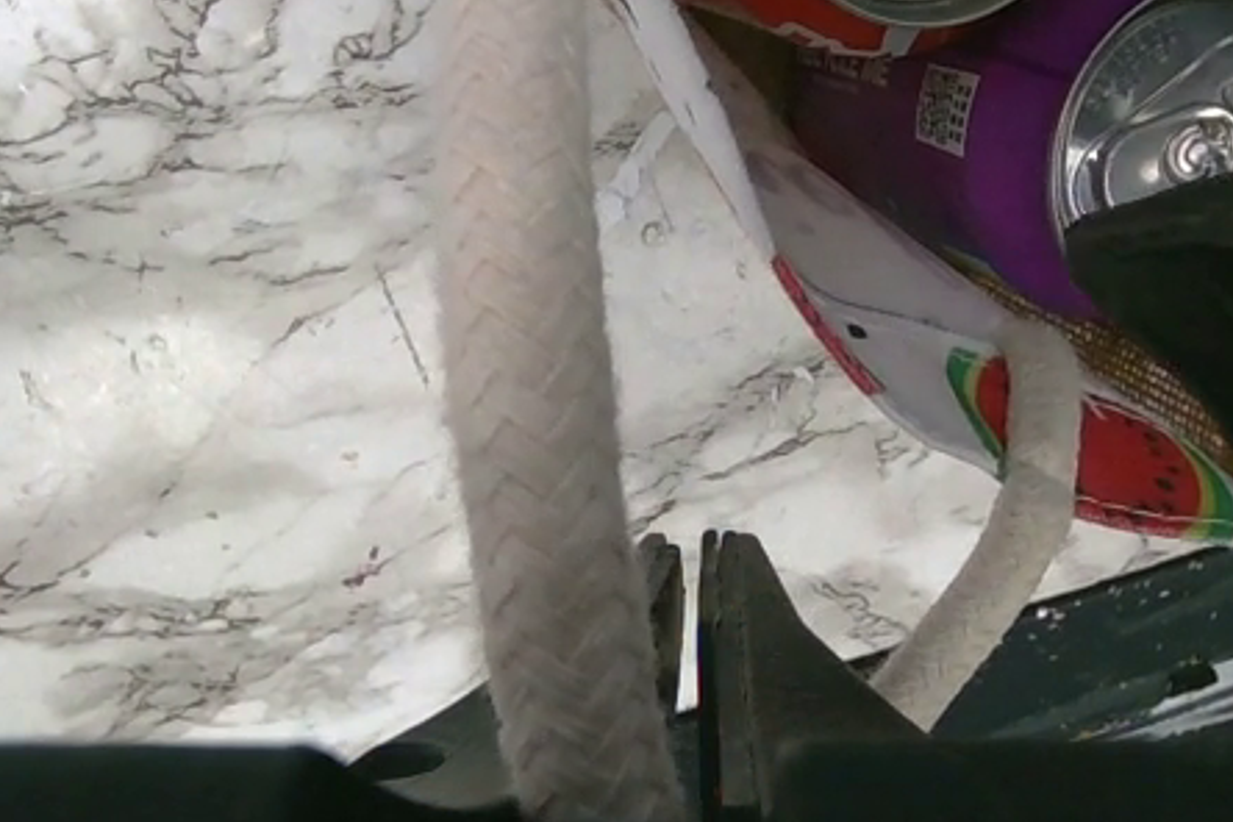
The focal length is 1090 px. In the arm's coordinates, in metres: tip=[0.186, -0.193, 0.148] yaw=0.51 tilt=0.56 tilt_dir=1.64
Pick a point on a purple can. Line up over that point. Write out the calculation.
Purple can: pixel (1159, 65)
Spot straight below the gripper: (572, 301)
Offset right in the image ≈ 0.077 m
Offset up in the image ≈ 0.061 m
Image right, in the arm's axes = (cos(yaw), sin(yaw)) = (cos(0.51), sin(0.51)) = (0.873, 0.488)
Image up, in the arm's axes = (-sin(yaw), cos(yaw)) = (-0.488, 0.873)
Move = offset right × image right + offset up × image up = 0.077 × (0.873, 0.488) + 0.061 × (-0.488, 0.873) = (0.037, 0.091) m
New position = tip + move = (0.186, -0.193) + (0.037, 0.091) = (0.223, -0.102) m
Distance to move = √(0.037² + 0.091²) = 0.098 m
Lined up before moving (within 0.02 m)? 0.098 ≥ 0.02, so no
